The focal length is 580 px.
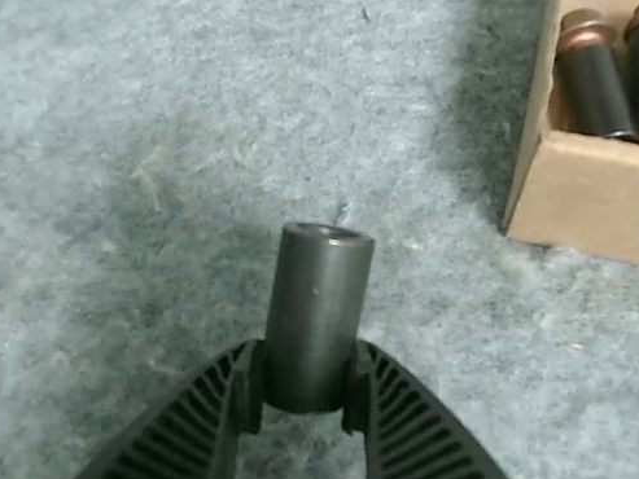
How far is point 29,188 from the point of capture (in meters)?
0.211

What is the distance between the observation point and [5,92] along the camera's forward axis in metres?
0.234

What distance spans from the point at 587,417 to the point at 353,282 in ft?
0.253

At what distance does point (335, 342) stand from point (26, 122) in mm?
167

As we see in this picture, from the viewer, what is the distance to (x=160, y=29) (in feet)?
0.773

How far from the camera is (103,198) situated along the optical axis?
0.204m

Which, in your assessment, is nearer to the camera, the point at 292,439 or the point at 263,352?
the point at 263,352

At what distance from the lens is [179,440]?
0.094m

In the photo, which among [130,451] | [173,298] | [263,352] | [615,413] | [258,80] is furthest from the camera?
[258,80]

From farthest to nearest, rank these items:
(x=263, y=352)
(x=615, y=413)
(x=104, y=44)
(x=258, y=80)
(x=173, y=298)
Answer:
1. (x=104, y=44)
2. (x=258, y=80)
3. (x=173, y=298)
4. (x=615, y=413)
5. (x=263, y=352)

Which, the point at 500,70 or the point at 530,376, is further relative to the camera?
the point at 500,70

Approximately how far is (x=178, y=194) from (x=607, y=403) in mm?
144

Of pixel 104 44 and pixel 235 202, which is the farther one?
pixel 104 44

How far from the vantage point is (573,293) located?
164 millimetres

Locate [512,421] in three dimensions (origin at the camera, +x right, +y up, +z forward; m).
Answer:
(0.051, -0.048, 0.152)

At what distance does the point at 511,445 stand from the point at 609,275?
57mm

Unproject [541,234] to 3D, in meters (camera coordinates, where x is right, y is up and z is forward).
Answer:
(0.063, 0.001, 0.165)

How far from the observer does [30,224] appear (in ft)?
0.671

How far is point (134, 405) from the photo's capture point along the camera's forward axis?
17.1 cm

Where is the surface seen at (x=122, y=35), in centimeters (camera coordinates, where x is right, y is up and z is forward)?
(-7.9, 8.1, 23.8)

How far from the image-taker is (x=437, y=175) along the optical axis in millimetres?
187

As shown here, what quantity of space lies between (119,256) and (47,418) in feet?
0.173

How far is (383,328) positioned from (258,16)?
0.135 meters
